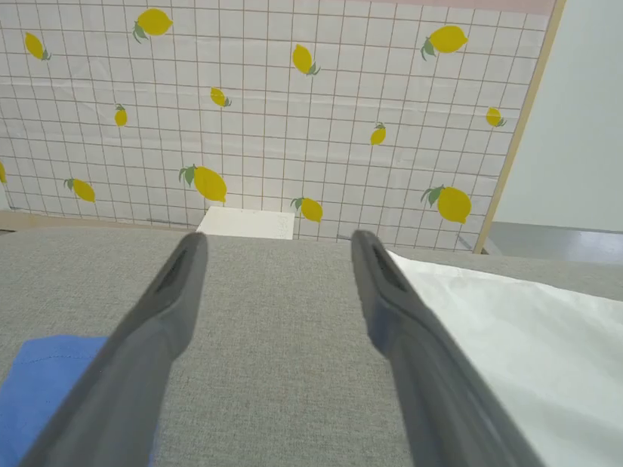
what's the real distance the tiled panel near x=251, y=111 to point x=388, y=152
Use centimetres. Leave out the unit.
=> 32.4
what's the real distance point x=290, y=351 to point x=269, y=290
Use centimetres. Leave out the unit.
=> 7.2
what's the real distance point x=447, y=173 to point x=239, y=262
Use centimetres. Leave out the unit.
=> 67.1
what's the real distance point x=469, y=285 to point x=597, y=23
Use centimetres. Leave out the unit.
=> 93.7
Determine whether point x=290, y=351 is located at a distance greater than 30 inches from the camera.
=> No
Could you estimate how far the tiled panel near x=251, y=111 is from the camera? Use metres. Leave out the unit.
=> 0.808
